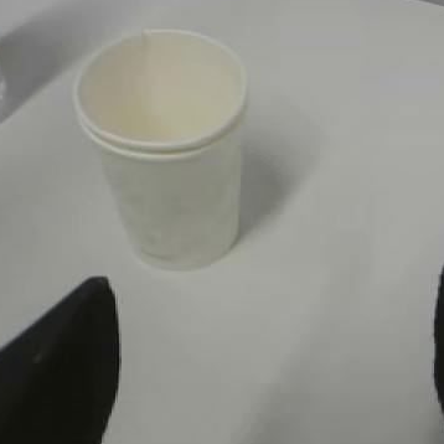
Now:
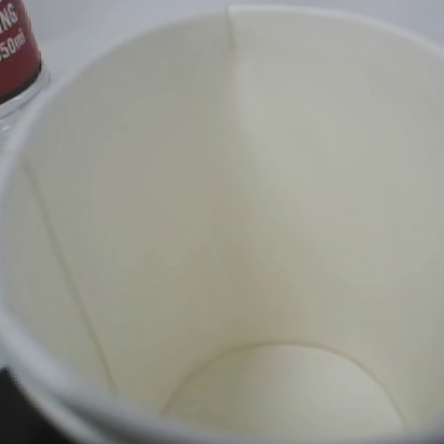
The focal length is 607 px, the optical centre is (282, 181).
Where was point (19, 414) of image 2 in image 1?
on the gripper
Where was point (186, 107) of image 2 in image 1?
[123, 60]
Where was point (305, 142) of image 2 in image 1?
[168, 69]
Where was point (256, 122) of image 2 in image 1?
[148, 63]
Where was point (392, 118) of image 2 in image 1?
[199, 58]
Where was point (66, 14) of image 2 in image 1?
out of view
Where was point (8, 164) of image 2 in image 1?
[83, 82]
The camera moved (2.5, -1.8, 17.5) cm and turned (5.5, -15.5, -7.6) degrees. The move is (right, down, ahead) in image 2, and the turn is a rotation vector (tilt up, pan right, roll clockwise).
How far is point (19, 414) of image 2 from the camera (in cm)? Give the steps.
Match in image 1: it moves with the camera, so can't triangulate
Depth ≈ 7.3 cm
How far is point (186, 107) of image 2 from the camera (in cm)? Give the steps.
Match in image 1: (123, 60)
Lens distortion: small
With the camera's turn undone = (123, 60) rotated by (-5.5, 15.5, 7.6) degrees = (304, 114)
Shift in x = 304 - 186 = 118 px
Pixels from centre = 304 - 282 = 22 px
Depth = (focal length × move right - pixels from centre × move ahead) / shift = (607 × 2.5 - 22 × 17.5) / 118 = (1517.5 - 385) / 118 = 1132.5 / 118 = 9.6 cm
